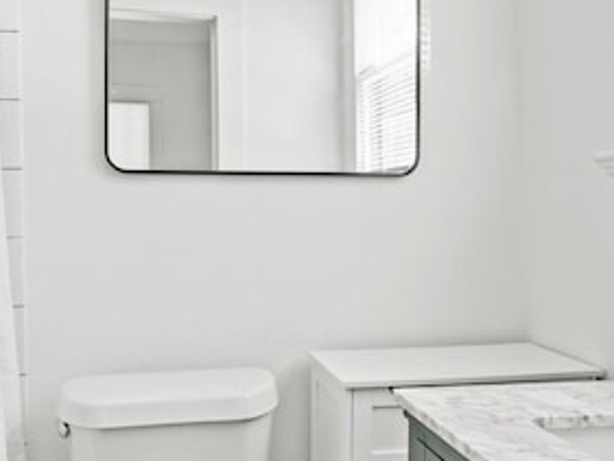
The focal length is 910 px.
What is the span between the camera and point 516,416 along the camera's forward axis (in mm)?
1323

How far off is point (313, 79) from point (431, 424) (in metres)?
1.19

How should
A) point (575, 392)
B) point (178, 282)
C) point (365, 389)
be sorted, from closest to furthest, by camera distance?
point (575, 392) → point (365, 389) → point (178, 282)

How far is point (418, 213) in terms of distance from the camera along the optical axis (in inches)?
94.2

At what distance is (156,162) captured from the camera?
7.34 feet

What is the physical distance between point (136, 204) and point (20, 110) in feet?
1.11

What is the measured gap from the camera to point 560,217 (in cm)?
221

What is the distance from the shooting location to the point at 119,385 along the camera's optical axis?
207 cm

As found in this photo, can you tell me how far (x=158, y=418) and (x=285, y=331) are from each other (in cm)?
46

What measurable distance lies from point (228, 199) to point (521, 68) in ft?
2.84

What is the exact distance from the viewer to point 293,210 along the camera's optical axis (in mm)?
2318

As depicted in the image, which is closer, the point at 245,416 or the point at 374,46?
the point at 245,416

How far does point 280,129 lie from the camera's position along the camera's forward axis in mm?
2293

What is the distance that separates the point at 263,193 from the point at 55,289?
0.55 metres

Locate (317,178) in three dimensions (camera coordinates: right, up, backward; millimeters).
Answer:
(30, 133, -2324)

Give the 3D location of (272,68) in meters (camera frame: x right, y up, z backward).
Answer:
(-0.08, 0.40, -2.28)

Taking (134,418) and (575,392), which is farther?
(134,418)

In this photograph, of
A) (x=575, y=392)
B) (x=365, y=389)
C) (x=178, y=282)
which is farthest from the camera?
(x=178, y=282)

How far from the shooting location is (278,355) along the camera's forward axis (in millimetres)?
2307

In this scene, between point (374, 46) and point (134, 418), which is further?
point (374, 46)

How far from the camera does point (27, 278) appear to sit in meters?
2.19

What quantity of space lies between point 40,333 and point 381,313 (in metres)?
0.84

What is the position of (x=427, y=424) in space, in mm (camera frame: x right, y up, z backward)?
(184, -296, -1375)
